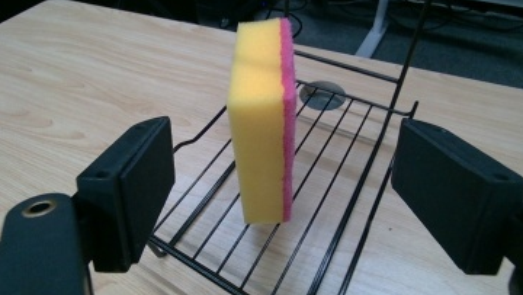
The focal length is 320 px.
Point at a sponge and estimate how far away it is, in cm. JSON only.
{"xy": [262, 100], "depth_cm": 13.3}
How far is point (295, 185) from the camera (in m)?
0.270
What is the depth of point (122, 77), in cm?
39.4
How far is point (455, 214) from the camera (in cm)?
7.3
